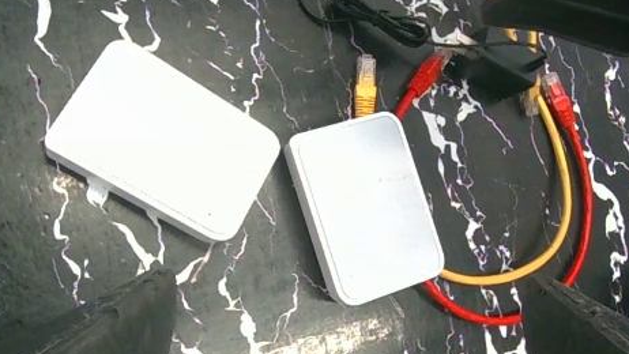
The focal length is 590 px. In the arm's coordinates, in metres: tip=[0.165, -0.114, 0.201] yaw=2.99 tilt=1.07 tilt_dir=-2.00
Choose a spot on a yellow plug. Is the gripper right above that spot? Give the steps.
Yellow plug: at (364, 81)
Where the gripper would land: (186, 287)
Error right in the image ≈ 0.103 m
Error up in the image ≈ 0.132 m
Image right, in the arm's axes = (cos(yaw), sin(yaw)) = (cos(2.99), sin(2.99)) = (-0.989, 0.151)
Image up, in the arm's axes = (-sin(yaw), cos(yaw)) = (-0.151, -0.989)
Move = error right × image right + error up × image up = 0.103 × (-0.989, 0.151) + 0.132 × (-0.151, -0.989) = (-0.122, -0.115) m
Goal = tip + move = (0.165, -0.114) + (-0.122, -0.115) = (0.043, -0.229) m
Distance to move = √((-0.122)² + (-0.115)²) = 0.168 m
Lined up (within 0.02 m)? 0.168 ≥ 0.02, so no
